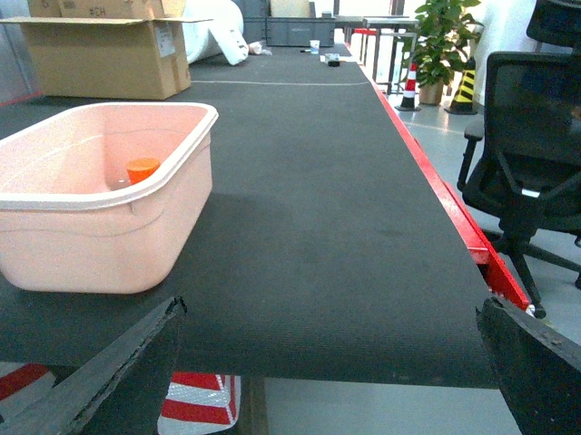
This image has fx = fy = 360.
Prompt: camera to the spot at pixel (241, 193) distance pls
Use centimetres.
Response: 66.3 cm

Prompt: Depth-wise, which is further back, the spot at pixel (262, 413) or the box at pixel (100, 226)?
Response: the spot at pixel (262, 413)

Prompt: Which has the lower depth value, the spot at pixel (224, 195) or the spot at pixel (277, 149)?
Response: the spot at pixel (224, 195)

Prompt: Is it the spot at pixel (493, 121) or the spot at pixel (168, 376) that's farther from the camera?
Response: the spot at pixel (493, 121)

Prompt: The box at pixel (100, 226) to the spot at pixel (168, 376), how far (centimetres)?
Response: 29.9 cm

